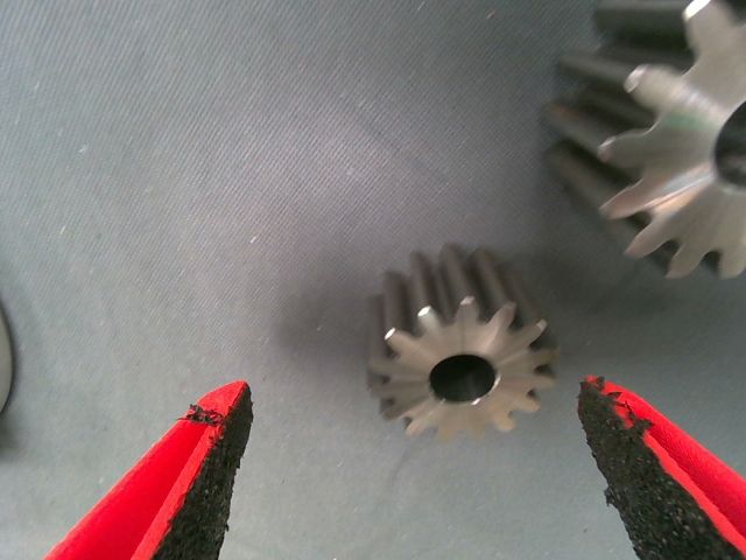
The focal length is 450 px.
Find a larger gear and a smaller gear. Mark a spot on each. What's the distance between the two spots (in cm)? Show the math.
Larger gear: at (653, 140), depth ≈ 6.9 cm
Smaller gear: at (464, 342), depth ≈ 9.5 cm
Offset in the image plane ≈ 4.3 cm
Depth offset = 9.5 - 6.9 = 2.6 cm
Distance = √(offset in the image plane² + depth offset²) = √(4.3² + 2.6²) = 5.0 cm
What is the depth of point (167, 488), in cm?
6.6
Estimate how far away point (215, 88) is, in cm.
9.1
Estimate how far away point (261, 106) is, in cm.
9.3
